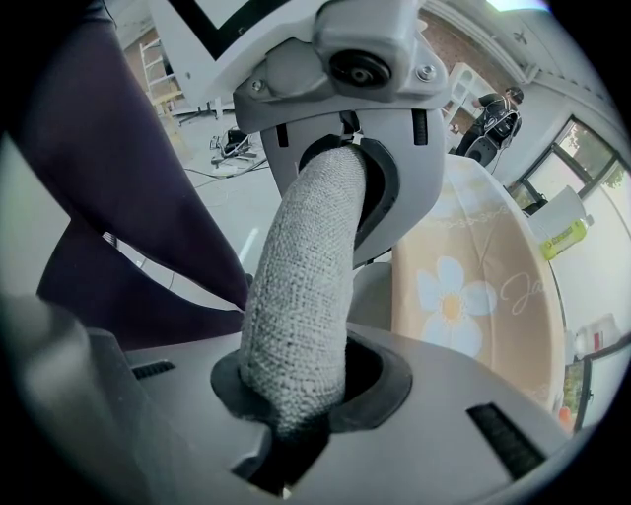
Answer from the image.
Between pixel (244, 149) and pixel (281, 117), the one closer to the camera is pixel (281, 117).
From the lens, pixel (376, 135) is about 7.0 cm away.
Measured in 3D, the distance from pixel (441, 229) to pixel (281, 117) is 32.7 cm.
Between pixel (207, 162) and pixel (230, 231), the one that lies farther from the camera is pixel (207, 162).
